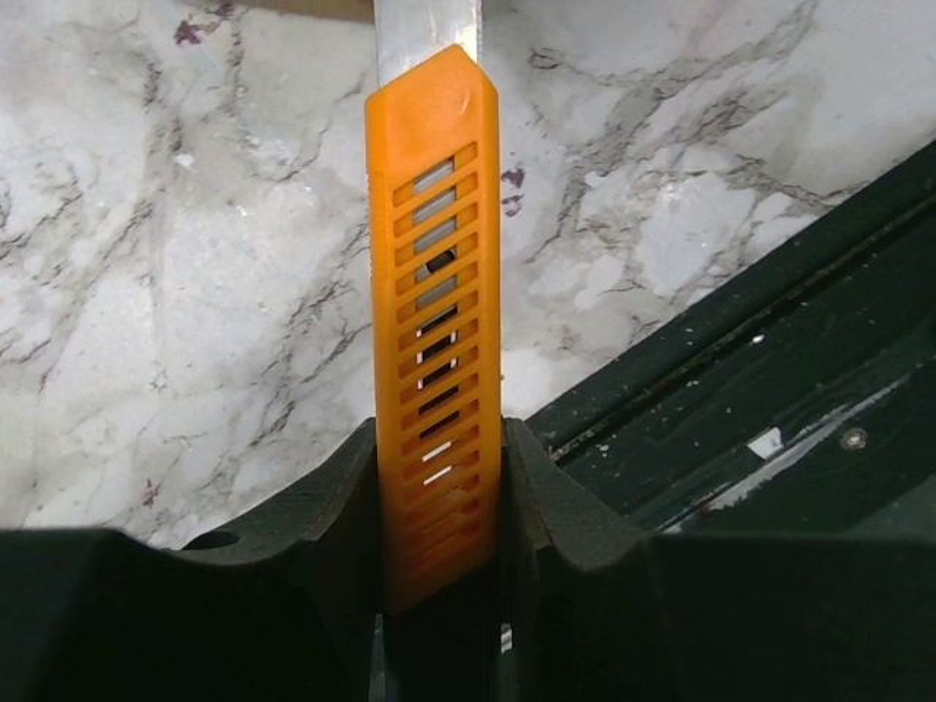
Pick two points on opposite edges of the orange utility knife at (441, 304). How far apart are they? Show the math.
Real size ~ 2.3 cm
Endpoints: (373, 306), (499, 304)
Size in the image = sqrt((499 - 373)**2 + (306 - 304)**2) = 126 px
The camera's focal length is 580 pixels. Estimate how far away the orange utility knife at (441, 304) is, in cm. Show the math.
Distance = focal length * real size / size in the image = 580 * 2.3 / 126 = 10.6 cm
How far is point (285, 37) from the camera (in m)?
0.217
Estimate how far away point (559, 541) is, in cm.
7.1
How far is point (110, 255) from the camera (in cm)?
23.6
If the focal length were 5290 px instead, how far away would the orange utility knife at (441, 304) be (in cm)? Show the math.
Distance = focal length * real size / size in the image = 5290 * 2.3 / 126 = 96.6 cm
